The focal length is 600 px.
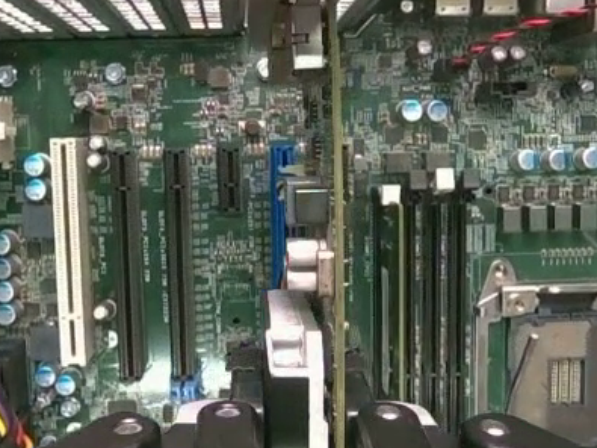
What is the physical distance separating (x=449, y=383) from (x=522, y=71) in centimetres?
12.9

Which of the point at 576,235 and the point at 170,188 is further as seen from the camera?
the point at 576,235

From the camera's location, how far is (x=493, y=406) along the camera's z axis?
0.26 m

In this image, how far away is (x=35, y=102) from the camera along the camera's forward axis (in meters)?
0.22

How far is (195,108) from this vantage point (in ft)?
0.75

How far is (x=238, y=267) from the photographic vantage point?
9.36 inches

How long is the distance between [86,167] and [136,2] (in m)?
0.08

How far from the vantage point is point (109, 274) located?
0.23 meters

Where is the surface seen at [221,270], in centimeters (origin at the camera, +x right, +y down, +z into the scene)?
(-3.1, 1.8, 23.7)

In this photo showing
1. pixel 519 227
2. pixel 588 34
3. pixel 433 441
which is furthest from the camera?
pixel 519 227

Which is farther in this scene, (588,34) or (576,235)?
(576,235)

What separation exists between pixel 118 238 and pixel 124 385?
60mm

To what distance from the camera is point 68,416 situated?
0.24 meters

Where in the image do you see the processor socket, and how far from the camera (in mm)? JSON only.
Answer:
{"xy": [564, 362], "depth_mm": 256}

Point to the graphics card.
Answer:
(337,271)

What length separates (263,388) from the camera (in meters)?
0.13

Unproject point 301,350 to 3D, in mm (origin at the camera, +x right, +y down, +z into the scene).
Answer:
(1, 27, 131)

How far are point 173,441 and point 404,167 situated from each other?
154mm

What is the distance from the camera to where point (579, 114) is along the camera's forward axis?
0.24 m

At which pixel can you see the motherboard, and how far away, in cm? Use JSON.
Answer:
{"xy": [171, 88], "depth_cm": 22.7}
